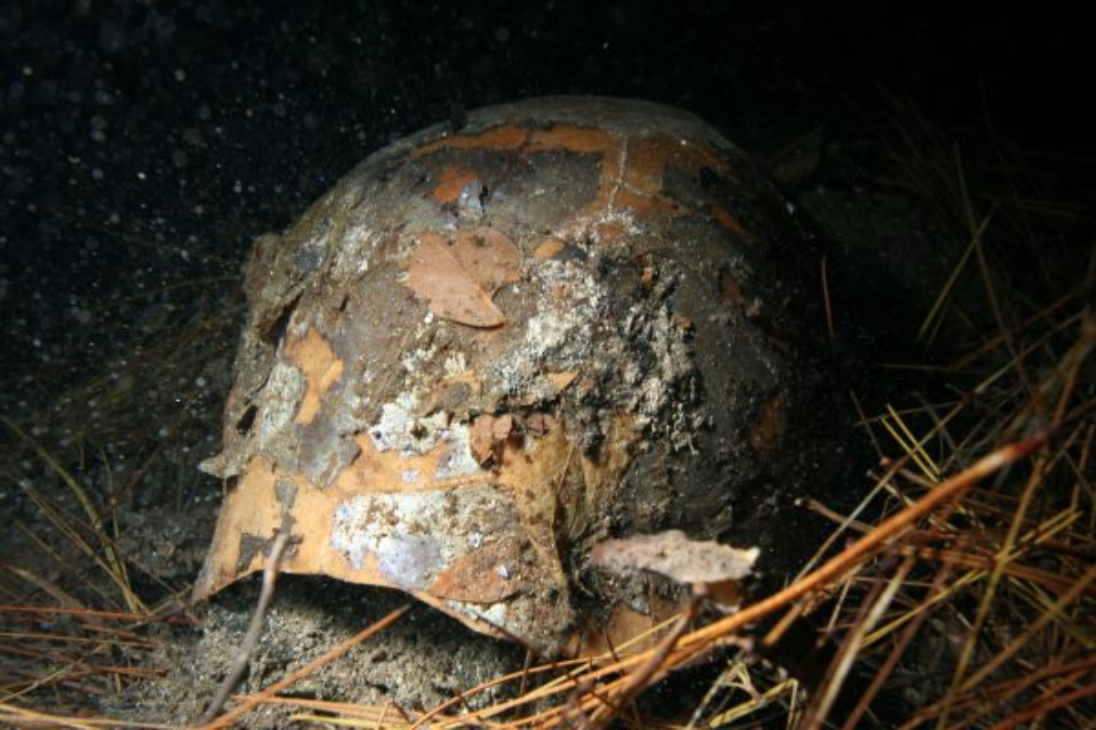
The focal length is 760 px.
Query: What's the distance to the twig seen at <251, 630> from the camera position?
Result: Roughly 13.4 cm from the viewpoint.
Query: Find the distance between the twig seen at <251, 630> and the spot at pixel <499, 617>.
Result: About 10.6 cm, straight-line.
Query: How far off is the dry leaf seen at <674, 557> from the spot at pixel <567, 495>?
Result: About 8.3 cm.
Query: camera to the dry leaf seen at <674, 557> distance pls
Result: Looks like 16.5 cm.
